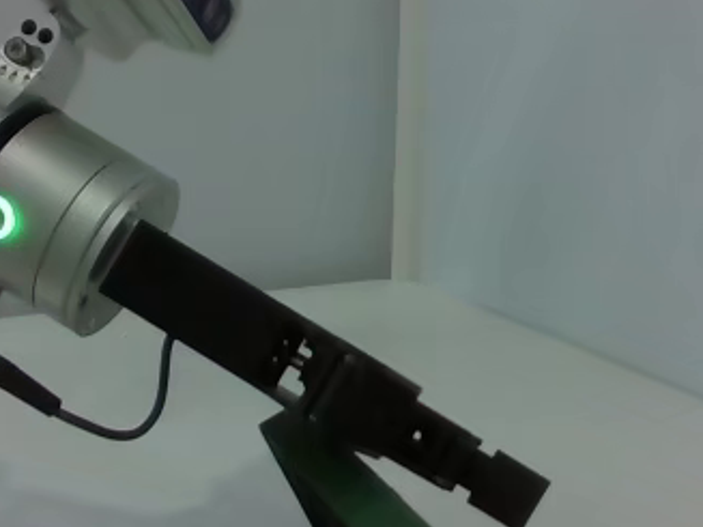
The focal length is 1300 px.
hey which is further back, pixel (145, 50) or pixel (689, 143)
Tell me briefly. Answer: Pixel (145, 50) is farther.
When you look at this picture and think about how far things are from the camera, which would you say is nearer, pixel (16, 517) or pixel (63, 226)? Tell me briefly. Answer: It's pixel (63, 226).
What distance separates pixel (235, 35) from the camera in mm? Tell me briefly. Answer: About 843 millimetres.
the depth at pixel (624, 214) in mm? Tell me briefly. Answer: Around 733 millimetres.
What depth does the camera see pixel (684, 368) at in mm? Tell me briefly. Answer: It's about 710 millimetres away.
